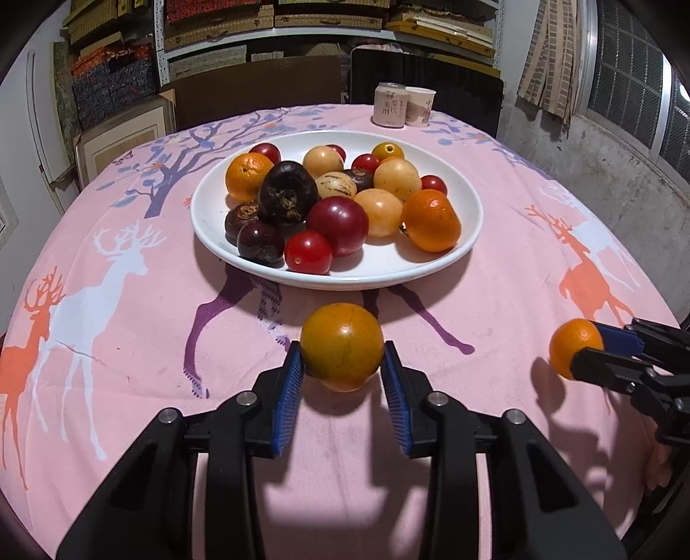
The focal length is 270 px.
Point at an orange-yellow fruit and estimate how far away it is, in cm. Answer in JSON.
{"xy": [342, 344], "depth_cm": 10.0}
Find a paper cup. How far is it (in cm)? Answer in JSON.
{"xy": [419, 105], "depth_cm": 43.0}
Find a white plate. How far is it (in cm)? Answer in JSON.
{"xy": [468, 240], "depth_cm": 16.4}
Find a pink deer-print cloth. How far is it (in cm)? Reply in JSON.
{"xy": [130, 301], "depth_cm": 15.7}
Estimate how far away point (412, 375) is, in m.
0.09
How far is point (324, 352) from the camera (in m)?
0.10
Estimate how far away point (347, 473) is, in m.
0.10
